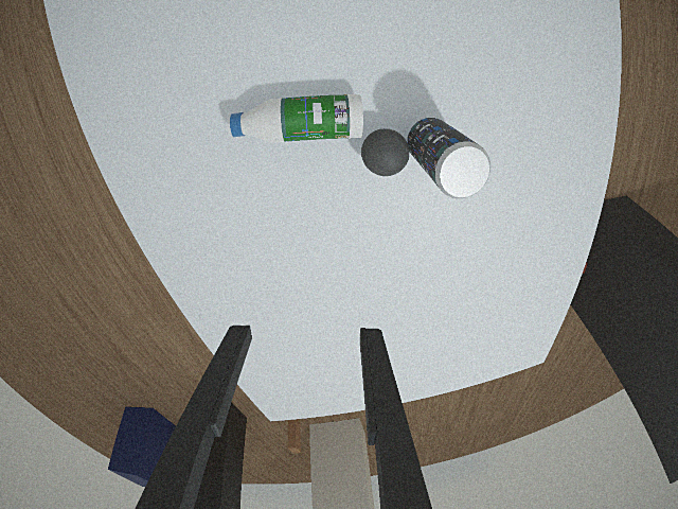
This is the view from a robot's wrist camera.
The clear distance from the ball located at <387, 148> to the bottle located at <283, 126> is 0.3 inches.
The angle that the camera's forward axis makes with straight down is 36°.
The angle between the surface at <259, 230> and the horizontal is 0°.
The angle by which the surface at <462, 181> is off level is 0°.
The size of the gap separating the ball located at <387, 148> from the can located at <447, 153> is 0.2 inches.
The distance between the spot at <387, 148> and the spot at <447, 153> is 3.2 inches.
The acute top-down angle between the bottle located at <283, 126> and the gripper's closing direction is 2°.
